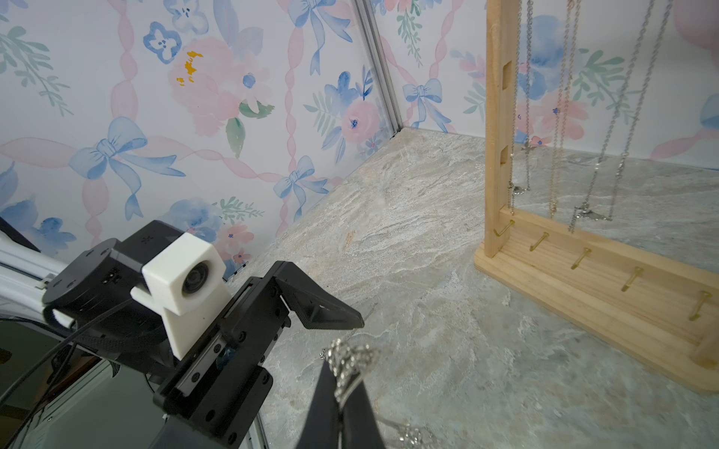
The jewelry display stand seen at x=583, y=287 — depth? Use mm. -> About 322 mm from the camera.
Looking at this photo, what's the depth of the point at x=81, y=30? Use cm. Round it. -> 43 cm from the camera.
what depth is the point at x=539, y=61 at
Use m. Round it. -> 0.46 m.
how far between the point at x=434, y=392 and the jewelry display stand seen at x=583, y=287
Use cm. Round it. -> approx 23 cm
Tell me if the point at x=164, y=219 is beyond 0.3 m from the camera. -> Yep.
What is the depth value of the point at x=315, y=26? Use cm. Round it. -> It's 64 cm away.
